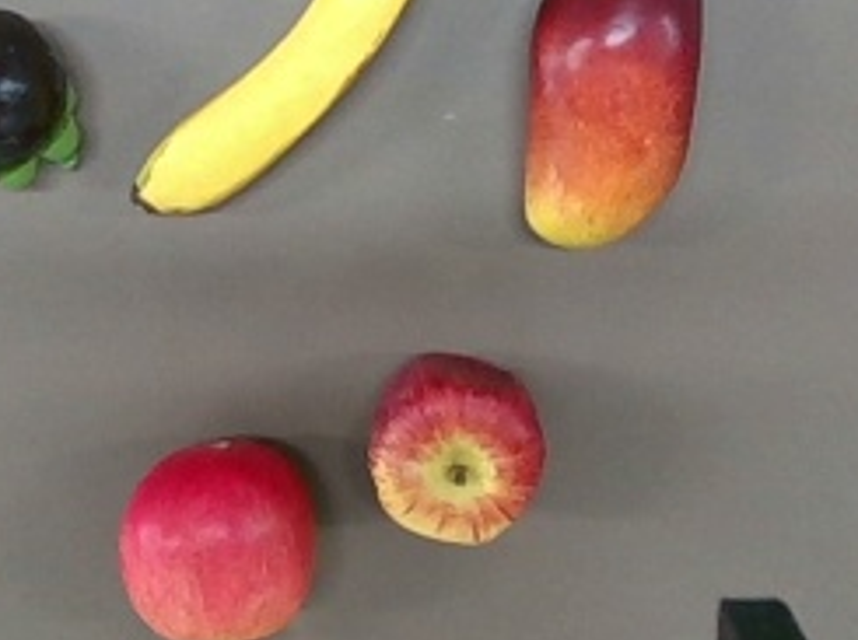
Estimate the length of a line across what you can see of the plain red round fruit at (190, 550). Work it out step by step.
Actual size ~ 7.2 cm
Endpoints: (120, 550), (313, 550)
Size in pixels = 313 - 120 = 193 px
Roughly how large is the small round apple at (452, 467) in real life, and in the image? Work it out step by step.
Actual size ~ 6.6 cm
Endpoints: (435, 535), (479, 362)
Size in pixels = sqrt((479 - 435)**2 + (535 - 362)**2) = 179 px
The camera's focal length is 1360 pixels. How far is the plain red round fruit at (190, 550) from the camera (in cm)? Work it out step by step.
Depth = focal length * actual size / size in pixels = 1360 * 7.2 / 193 = 50.7 cm
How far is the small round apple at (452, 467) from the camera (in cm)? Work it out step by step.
Depth = focal length * actual size / size in pixels = 1360 * 6.6 / 179 = 50.1 cm
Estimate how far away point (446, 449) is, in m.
0.50
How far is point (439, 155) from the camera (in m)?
0.54
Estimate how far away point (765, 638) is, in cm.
13.7
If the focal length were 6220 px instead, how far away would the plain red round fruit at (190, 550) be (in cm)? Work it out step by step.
Depth = focal length * actual size / size in pixels = 6220 * 7.2 / 193 = 232.0 cm
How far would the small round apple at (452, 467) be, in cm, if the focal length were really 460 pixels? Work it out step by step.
Depth = focal length * actual size / size in pixels = 460 * 6.6 / 179 = 17.0 cm
